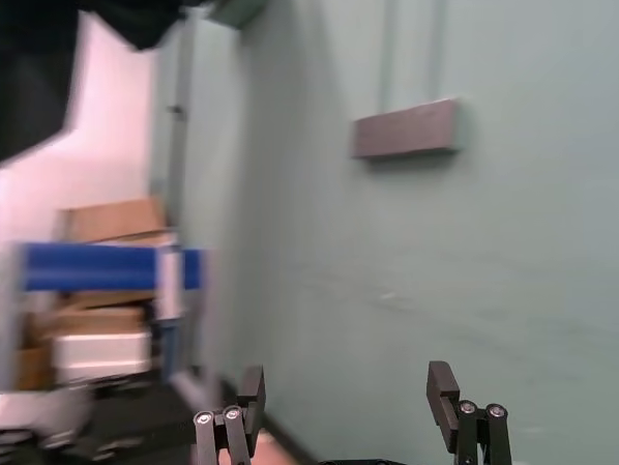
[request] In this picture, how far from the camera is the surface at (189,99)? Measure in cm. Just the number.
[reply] 194
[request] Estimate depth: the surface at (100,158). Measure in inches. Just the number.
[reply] 96
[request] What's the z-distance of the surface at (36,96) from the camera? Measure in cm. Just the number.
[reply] 113
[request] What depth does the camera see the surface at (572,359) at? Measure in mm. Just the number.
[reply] 551
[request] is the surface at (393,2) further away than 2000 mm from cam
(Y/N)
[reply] N
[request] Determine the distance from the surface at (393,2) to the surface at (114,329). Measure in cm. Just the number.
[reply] 155
